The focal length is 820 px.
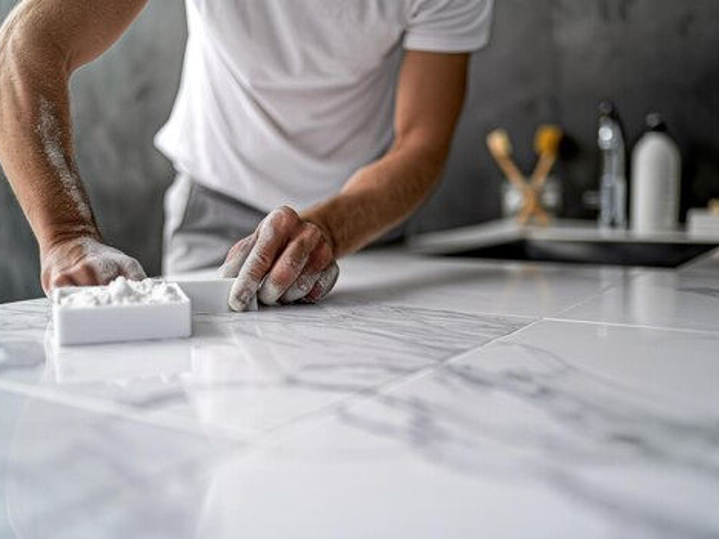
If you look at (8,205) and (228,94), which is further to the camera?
(8,205)

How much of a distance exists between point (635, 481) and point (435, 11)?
47.4 inches

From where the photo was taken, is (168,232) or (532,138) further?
(532,138)

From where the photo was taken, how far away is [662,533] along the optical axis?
42 cm

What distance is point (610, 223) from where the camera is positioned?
2.22 m

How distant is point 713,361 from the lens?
2.40 feet

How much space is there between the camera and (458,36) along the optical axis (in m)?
1.54

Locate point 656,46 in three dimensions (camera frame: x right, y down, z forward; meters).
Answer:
(0.80, -0.60, 2.20)

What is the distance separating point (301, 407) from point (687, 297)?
679 millimetres

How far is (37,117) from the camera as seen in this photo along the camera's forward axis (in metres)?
1.07

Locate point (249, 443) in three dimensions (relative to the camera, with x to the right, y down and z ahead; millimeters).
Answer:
(-72, 113, 534)

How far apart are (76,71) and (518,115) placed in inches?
58.9

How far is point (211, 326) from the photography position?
2.95ft

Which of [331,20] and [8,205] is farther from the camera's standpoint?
[8,205]

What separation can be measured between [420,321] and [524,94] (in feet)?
5.36

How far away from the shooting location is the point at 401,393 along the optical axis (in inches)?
25.1

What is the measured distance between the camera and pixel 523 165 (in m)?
2.44

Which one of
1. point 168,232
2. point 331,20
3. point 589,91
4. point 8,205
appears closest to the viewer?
point 331,20

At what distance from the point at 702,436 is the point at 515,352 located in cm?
24

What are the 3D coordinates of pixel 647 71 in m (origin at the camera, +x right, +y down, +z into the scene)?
(0.79, -0.54, 2.23)

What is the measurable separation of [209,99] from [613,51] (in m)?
1.21

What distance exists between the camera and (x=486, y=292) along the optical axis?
1148 mm

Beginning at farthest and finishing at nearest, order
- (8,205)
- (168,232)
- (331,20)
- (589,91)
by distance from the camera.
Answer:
(8,205)
(589,91)
(168,232)
(331,20)
